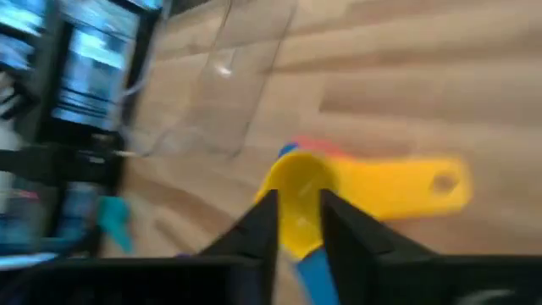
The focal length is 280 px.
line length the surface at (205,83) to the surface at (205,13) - 6 inches
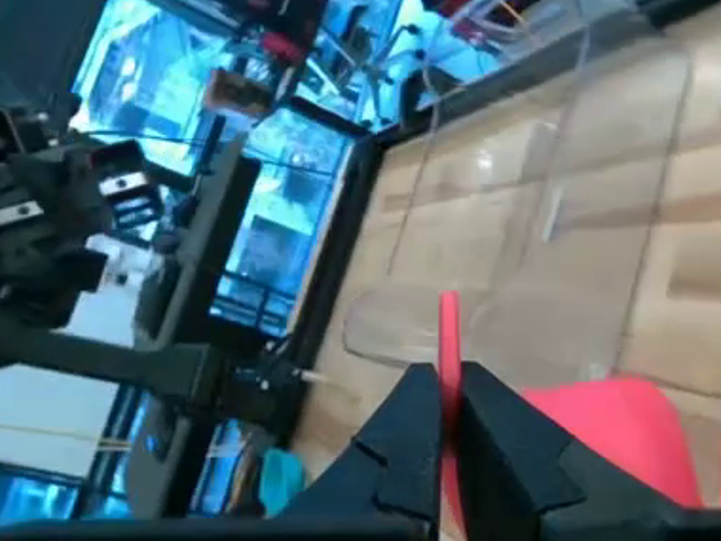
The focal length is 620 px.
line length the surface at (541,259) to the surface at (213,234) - 34 inches
